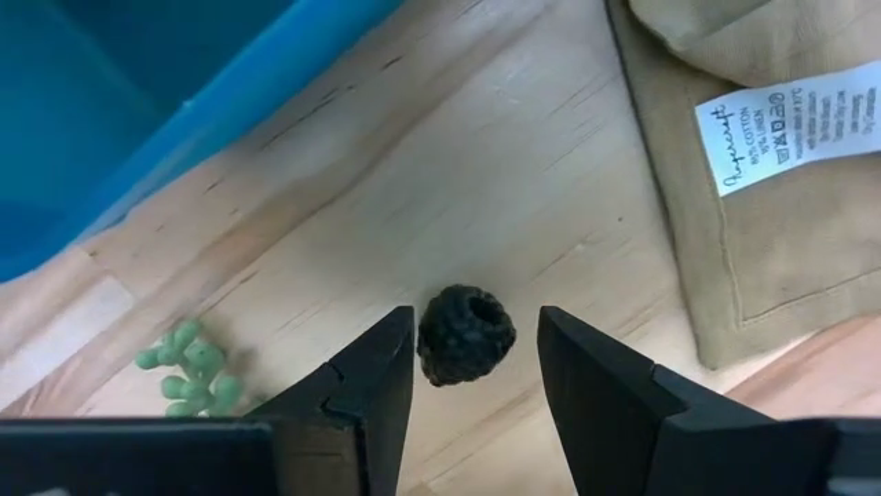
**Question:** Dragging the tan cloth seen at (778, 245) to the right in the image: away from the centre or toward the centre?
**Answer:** away from the centre

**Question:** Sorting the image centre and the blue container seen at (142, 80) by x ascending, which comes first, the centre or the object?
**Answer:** the object

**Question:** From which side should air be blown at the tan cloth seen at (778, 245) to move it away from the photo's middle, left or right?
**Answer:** left

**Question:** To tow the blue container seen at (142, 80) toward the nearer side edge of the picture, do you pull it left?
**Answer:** yes

